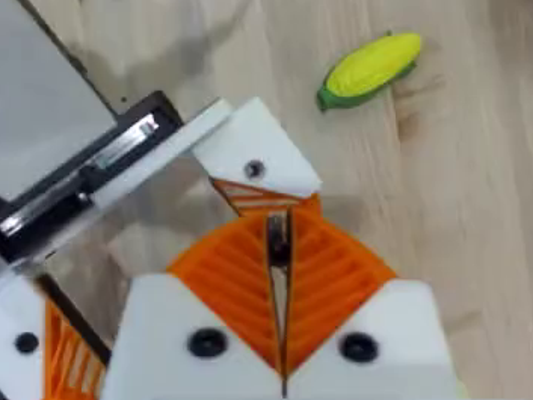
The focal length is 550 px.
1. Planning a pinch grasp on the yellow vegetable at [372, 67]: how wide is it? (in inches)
1.4 in
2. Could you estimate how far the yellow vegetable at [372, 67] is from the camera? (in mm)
409 mm
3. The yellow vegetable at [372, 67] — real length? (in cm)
9.0 cm
